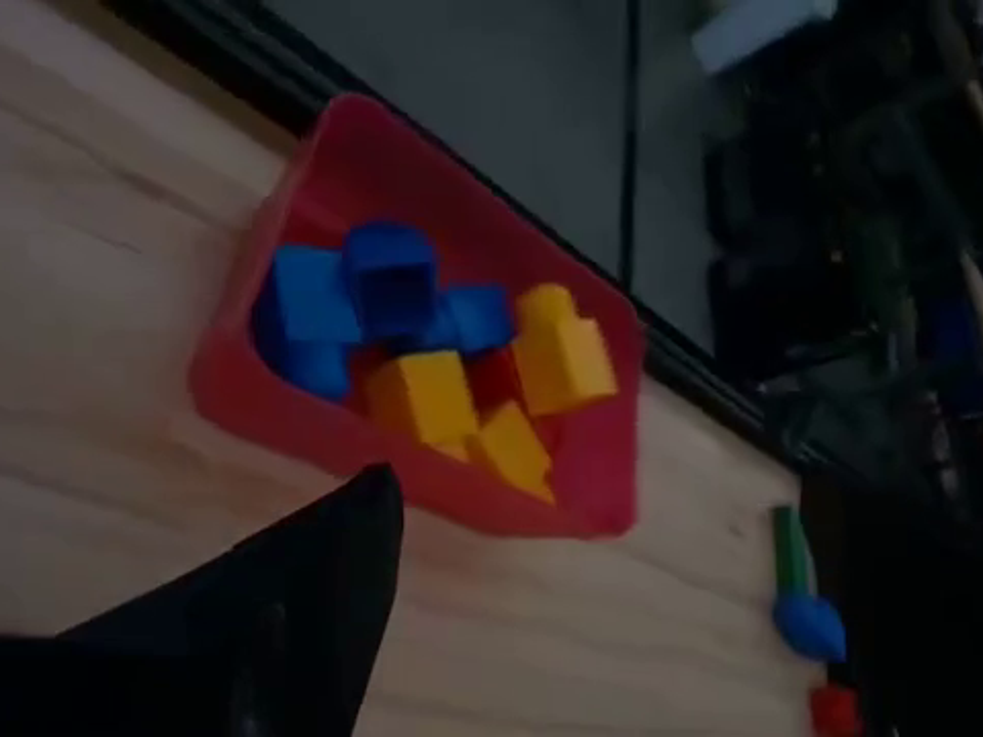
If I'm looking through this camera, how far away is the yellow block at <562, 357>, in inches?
~12 in.
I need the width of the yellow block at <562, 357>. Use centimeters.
~4 cm.
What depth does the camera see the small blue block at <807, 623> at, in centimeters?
~49 cm.
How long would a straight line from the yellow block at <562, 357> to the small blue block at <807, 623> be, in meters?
~0.32 m.
